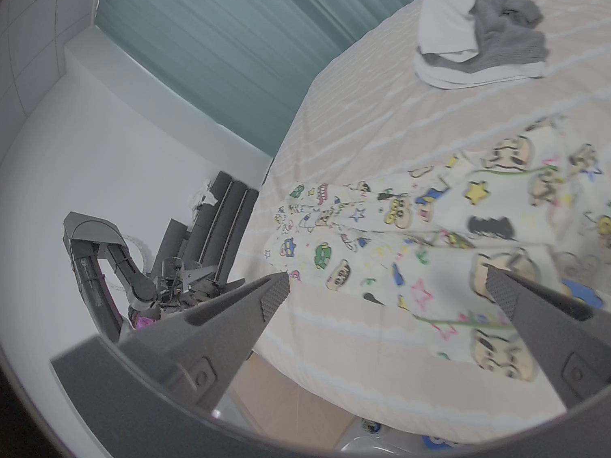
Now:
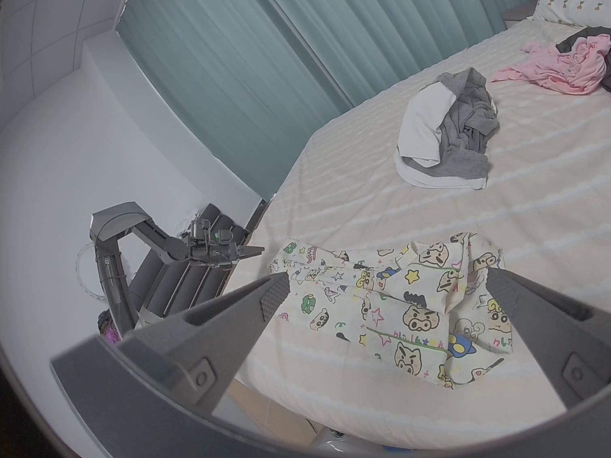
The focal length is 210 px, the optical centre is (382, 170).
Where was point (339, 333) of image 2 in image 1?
[367, 294]
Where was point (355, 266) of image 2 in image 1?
[380, 197]
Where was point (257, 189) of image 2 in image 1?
[265, 149]
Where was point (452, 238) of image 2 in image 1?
[531, 128]
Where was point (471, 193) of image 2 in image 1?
[528, 82]
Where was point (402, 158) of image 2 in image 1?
[426, 57]
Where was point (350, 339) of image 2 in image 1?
[384, 301]
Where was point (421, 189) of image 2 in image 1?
[457, 91]
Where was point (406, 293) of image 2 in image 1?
[472, 220]
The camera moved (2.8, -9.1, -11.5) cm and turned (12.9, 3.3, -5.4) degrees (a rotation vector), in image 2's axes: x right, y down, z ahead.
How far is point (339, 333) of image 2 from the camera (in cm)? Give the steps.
Same point in image 1: (367, 294)
Lens distortion: too large to triangulate
Depth: about 30.6 cm
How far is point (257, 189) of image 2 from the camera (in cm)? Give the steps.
Same point in image 1: (265, 149)
Lens distortion: too large to triangulate
Depth: about 227.9 cm
